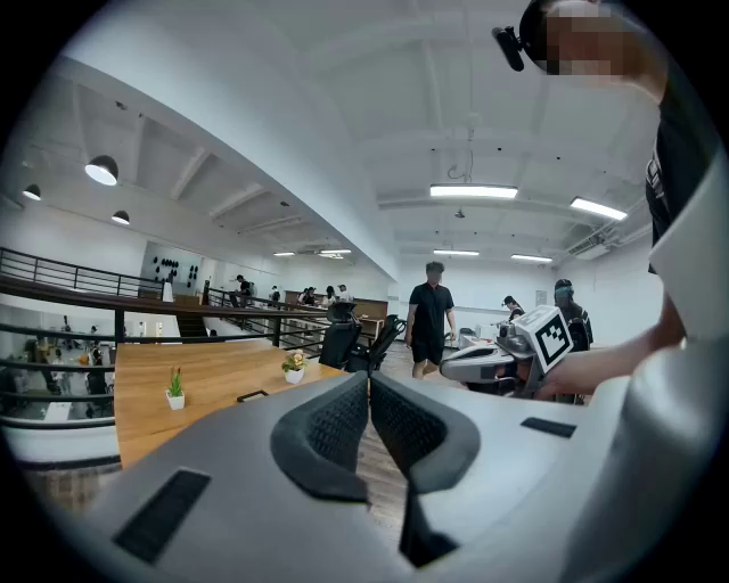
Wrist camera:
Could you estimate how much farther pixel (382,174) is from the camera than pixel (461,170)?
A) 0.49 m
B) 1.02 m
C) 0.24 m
A) 0.49 m
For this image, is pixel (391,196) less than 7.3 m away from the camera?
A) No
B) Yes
B) Yes
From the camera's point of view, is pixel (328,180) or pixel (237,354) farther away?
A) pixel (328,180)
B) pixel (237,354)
A) pixel (328,180)
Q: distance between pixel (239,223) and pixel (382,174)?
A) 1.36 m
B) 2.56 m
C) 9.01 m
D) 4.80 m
D) 4.80 m
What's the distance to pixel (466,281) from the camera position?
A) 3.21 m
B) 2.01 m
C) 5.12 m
C) 5.12 m
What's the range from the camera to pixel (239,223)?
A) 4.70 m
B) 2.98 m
A) 4.70 m
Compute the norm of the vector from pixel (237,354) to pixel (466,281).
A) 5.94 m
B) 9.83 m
A) 5.94 m
